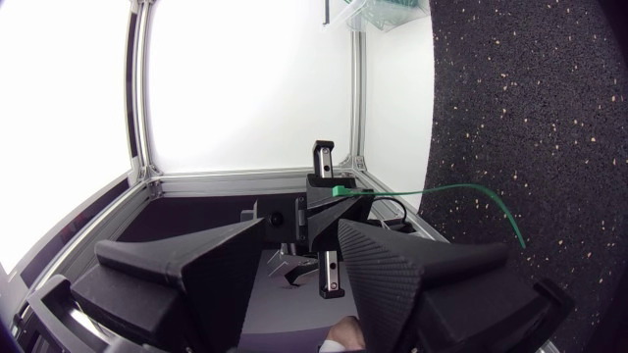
Q1. What depth would a depth sensor at the camera report for the spot at pixel (285, 347) in millimeters?
A1. Somewhere near 1082 millimeters.

Q2. How much farther from the camera is the spot at pixel (293, 34) than the spot at pixel (432, 59) in millimeters?
A2. The gap is 283 millimeters.

Q3. Which is closer to the camera if you compare the spot at pixel (330, 241) and the spot at pixel (263, 114)?
A3. That would be the spot at pixel (330, 241).

